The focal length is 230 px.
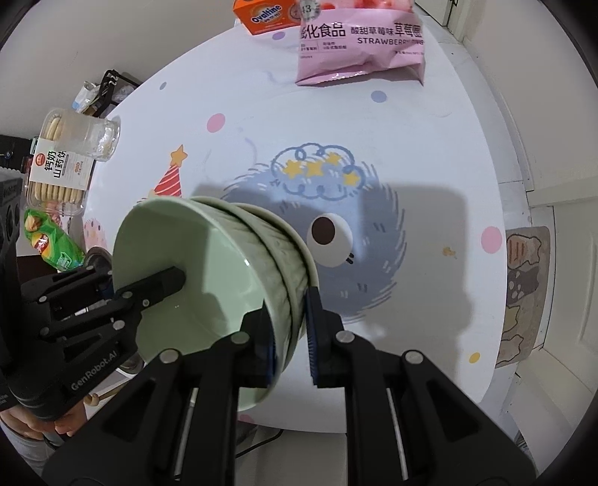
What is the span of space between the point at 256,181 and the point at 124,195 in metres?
0.23

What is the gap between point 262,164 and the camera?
8.25 inches

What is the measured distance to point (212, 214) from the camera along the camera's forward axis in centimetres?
8.8

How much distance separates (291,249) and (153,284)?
9.1 centimetres

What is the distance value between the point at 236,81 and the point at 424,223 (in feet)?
0.81

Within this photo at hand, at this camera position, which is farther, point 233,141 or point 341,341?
point 233,141

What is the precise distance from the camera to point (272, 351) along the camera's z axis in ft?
0.25

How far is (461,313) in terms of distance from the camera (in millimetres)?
155

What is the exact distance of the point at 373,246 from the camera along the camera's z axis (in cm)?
18.1

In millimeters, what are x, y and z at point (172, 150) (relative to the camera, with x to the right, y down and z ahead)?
(-145, -106, 247)

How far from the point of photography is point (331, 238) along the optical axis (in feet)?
0.63

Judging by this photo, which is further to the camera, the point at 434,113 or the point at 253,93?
the point at 253,93

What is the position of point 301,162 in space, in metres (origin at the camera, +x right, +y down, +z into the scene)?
(0.010, -0.065, 0.198)

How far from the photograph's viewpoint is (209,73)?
0.758 feet

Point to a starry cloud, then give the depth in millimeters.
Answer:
(314, 169), 194 millimeters

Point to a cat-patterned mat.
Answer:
[523, 295]

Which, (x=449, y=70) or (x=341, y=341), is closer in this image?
(x=341, y=341)

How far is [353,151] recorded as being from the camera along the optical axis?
0.602ft

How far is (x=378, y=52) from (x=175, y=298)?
0.25 m
